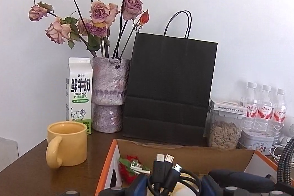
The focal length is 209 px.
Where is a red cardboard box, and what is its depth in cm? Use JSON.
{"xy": [104, 179], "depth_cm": 27.5}
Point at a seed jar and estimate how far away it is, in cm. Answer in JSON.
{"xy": [225, 125], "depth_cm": 64.4}
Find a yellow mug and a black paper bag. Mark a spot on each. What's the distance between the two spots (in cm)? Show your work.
Yellow mug: at (67, 146), depth ≈ 39.8 cm
Black paper bag: at (171, 87), depth ≈ 61.7 cm
Difference across the image ≈ 26.9 cm
Depth difference = 61.7 − 39.8 = 21.9 cm
Straight-line distance = √(difference across the image² + depth difference²) = √(26.9² + 21.9²) = 34.7 cm
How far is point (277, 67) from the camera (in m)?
0.704
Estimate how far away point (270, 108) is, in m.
0.700
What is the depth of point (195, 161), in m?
0.458
